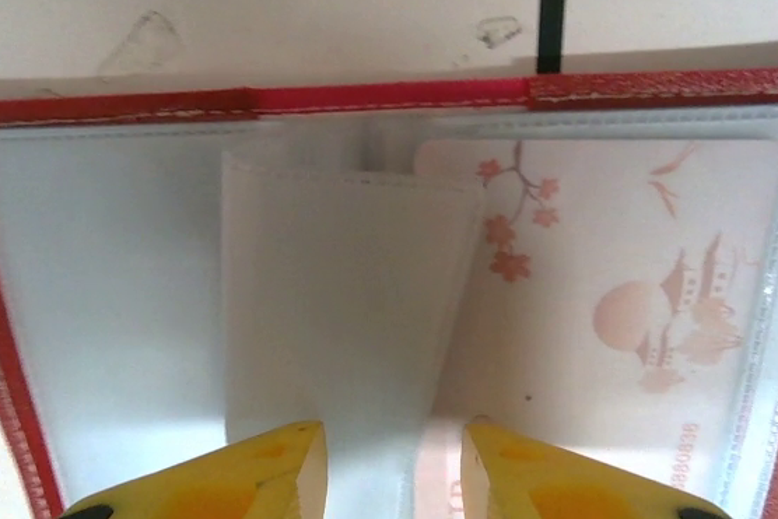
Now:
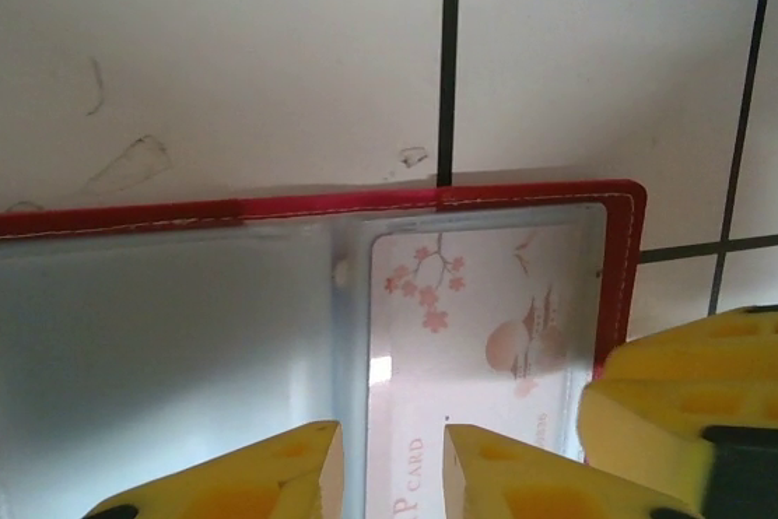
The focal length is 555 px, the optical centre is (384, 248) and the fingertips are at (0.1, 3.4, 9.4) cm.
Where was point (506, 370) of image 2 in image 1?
[628, 351]
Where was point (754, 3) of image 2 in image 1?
out of view
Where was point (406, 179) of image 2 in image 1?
[487, 65]
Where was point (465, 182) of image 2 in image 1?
[580, 68]
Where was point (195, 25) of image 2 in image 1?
out of view
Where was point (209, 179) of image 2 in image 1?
[227, 65]
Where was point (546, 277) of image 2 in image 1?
[709, 221]
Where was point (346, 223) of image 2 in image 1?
[386, 123]
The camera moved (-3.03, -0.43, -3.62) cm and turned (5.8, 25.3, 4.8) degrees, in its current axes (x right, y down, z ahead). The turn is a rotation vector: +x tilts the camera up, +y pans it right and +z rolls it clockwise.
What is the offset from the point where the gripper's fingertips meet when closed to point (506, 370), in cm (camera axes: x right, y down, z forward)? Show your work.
Match in image 1: (628, 351)
Lens distortion: small
With the camera's turn undone = (628, 351) rotated by (-5.8, -25.3, -4.8) degrees = (380, 390)
Disparity in x = 380 − 506 = -126 px
Pixels from centre = 380 − 384 = -4 px
Depth = (focal length × move right − pixels from centre × move ahead) ÷ disparity = (555 × (-3.03) − (-4) × (-3.62)) ÷ (-126) = (-1681.65 − 14.48) ÷ (-126) = -1696.13 ÷ (-126) = 13.5 cm
Right of the camera = (x − centre x) × depth ÷ focal length = (506 − 384) × 13.5 ÷ 555 = 3.0 cm
Down from the camera = (y − centre y) × depth ÷ focal length = (370 − 248) × 13.5 ÷ 555 = 3.0 cm
From the fingertips = (right, down, depth) − fingertips = (3.0, 3.0, 13.5) − (0.1, 3.4, 9.4) = (2.9, -0.4, 4.1) cm
If I closed now, would that point be between the fingertips? no
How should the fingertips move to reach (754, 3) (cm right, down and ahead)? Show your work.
Match in image 1: out of view, so can't triangulate
Depth by eye ≈ 15.3 cm
Right of the camera = (x − centre x) × depth ÷ focal length = (754 − 384) × 15.3 ÷ 555 = 10.2 cm
Down from the camera = (y − centre y) × depth ÷ focal length = (3 − 248) × 15.3 ÷ 555 = -6.8 cm
From the fingertips = (right, down, depth) − fingertips = (10.2, -6.8, 15.3) − (0.1, 3.4, 9.4) = (10.1, -10.2, 5.9) cm
If I closed now, would that point be between the fingertips? no
